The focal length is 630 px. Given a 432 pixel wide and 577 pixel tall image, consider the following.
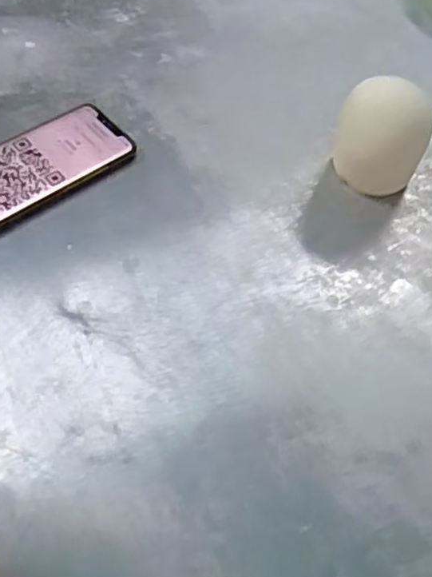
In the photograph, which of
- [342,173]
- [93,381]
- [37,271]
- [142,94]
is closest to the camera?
[93,381]

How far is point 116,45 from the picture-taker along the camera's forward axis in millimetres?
622

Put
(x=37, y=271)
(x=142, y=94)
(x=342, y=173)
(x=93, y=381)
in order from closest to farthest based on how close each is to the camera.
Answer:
(x=93, y=381) < (x=37, y=271) < (x=342, y=173) < (x=142, y=94)

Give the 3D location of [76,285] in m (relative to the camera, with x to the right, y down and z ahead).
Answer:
(-0.101, -0.003, 0.467)

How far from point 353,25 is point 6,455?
53.3 centimetres

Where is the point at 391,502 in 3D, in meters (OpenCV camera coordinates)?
(0.106, 0.127, 0.388)

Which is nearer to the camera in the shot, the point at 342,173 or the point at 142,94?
the point at 342,173

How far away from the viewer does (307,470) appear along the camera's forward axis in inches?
15.67

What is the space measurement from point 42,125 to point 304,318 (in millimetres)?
279

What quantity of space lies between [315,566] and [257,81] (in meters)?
0.421

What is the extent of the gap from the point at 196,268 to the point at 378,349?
145 mm

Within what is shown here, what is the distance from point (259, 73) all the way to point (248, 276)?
0.239 m

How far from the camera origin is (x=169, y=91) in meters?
0.588

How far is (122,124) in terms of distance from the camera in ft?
1.845

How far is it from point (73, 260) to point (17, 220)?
0.188 ft

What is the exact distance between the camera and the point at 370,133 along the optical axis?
50.2 centimetres

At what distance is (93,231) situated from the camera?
49.5 centimetres

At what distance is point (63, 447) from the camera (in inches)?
15.86

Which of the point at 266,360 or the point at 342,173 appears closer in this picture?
the point at 266,360

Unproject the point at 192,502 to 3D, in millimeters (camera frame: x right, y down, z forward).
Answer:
(-13, 123, 385)

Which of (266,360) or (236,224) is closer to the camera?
(266,360)

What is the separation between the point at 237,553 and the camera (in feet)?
1.213

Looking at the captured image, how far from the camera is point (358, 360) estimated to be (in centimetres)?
44.0
